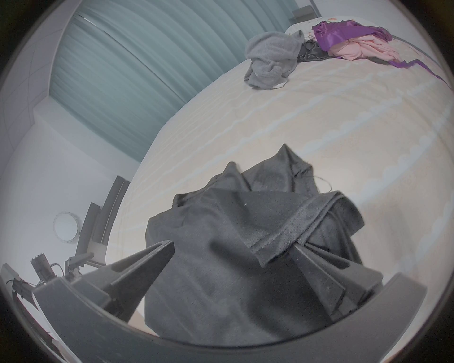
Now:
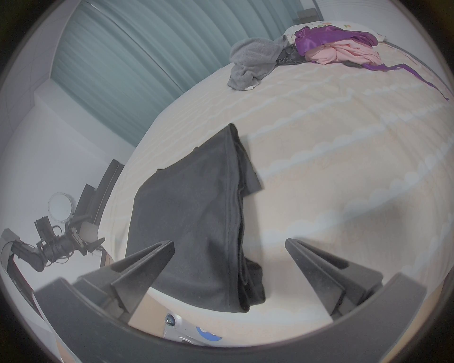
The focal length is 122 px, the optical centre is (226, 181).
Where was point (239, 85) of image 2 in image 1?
[267, 82]
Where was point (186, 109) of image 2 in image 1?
[195, 117]
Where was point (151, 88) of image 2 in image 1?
[153, 101]
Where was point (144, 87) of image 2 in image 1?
[145, 100]
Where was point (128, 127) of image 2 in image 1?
[131, 142]
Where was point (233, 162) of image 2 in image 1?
moved
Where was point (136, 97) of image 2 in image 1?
[138, 111]
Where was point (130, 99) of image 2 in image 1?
[132, 113]
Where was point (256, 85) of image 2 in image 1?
[285, 82]
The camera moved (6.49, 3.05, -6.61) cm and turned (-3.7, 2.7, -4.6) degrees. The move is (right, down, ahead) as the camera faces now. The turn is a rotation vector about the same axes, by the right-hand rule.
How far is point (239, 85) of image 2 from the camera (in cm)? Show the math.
Match in image 1: (267, 82)
Lens distortion: too large to triangulate
Depth by eye ≈ 28.5 cm
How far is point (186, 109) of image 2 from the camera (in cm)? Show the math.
Match in image 1: (195, 117)
Lens distortion: too large to triangulate
Depth by eye ≈ 54.0 cm
